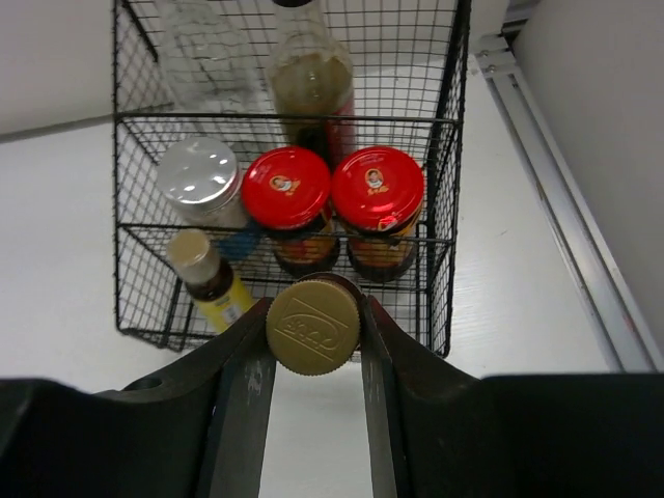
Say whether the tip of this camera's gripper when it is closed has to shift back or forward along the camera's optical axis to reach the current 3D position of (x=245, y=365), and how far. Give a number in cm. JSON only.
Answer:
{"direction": "back", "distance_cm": 5.4}

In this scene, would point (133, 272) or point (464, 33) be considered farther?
point (133, 272)

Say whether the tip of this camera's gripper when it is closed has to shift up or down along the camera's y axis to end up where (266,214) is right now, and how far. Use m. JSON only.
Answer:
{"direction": "up", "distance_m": 0.045}

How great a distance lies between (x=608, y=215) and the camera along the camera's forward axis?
0.453 meters

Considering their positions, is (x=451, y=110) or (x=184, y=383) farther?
(x=451, y=110)

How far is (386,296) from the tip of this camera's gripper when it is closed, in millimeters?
289

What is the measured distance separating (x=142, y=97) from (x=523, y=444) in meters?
0.640

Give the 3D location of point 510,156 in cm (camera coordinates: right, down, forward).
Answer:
(21.3, -11.6, 49.1)

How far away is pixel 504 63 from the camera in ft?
1.866

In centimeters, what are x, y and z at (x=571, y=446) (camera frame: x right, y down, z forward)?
(1.8, 1.4, 3.0)

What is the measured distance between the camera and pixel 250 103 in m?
0.303

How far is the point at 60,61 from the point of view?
19.51 inches

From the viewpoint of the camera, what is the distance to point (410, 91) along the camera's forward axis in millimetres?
541

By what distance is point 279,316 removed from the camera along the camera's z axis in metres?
0.121

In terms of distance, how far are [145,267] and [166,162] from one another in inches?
8.51

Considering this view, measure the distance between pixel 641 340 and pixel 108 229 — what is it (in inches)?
23.48

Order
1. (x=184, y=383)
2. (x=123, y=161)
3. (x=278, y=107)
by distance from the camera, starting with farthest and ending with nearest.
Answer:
1. (x=123, y=161)
2. (x=278, y=107)
3. (x=184, y=383)

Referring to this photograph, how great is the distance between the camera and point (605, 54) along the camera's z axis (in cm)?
44.2

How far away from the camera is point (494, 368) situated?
39.5cm

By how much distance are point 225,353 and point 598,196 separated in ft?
1.655

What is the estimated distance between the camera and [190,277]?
0.266 metres

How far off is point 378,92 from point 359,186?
31.1 cm

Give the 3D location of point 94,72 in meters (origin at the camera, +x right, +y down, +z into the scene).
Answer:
(-0.303, -0.228, 0.514)

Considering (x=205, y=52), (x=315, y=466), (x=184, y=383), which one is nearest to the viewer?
(x=184, y=383)

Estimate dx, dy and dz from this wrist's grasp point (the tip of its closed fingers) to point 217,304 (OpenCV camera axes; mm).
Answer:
(-80, 19, 152)

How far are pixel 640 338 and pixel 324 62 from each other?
0.404 m
